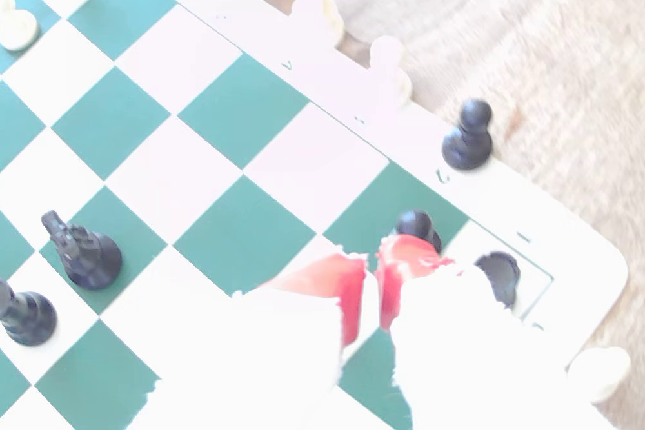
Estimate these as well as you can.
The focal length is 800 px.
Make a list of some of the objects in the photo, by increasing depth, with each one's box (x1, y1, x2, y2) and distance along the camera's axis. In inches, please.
1. white chess piece: [567, 347, 631, 404]; 9.0 in
2. white chess piece: [369, 35, 412, 110]; 10.8 in

